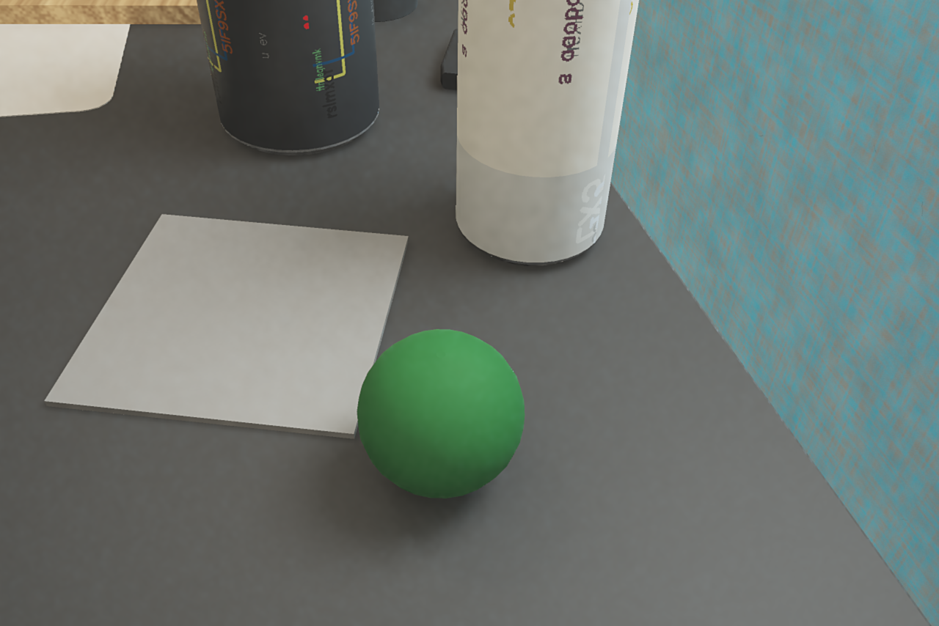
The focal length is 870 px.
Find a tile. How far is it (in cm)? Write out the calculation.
Position in the image: (240, 327)
Endpoints: (102, 307), (381, 337)
Size in the image = √((381 − 102)² + (337 − 307)²) = 281 px
Real size ≈ 9.0 cm
Depth = focal length × real size ÷ size in the image = 870 × 9.0 ÷ 281 = 27.9 cm
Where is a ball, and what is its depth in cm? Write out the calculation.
Position in the image: (441, 413)
Endpoints: (402, 489), (478, 339)
Size in the image = √((478 − 402)² + (489 − 339)²) = 168 px
Real size ≈ 4.1 cm
Depth = focal length × real size ÷ size in the image = 870 × 4.1 ÷ 168 = 21.2 cm
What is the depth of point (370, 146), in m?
0.354
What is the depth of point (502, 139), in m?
0.266
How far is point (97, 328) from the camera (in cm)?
27.1
